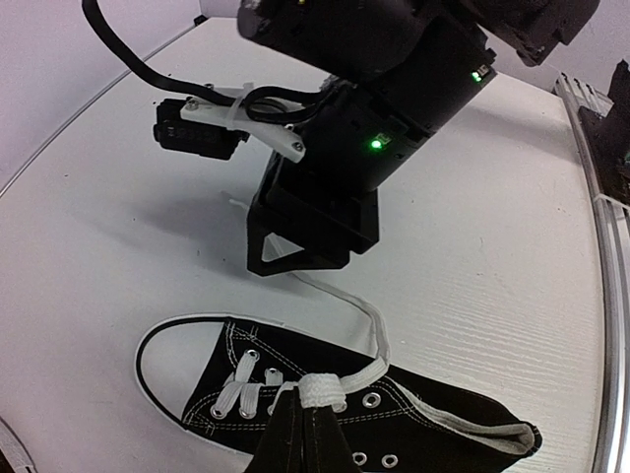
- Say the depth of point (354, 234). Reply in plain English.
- I'd estimate 17.5 centimetres.
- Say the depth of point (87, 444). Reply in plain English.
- I'd estimate 17.6 centimetres.
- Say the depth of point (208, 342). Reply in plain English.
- I'd estimate 19.3 centimetres.
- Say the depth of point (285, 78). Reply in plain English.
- I'd estimate 42.8 centimetres.
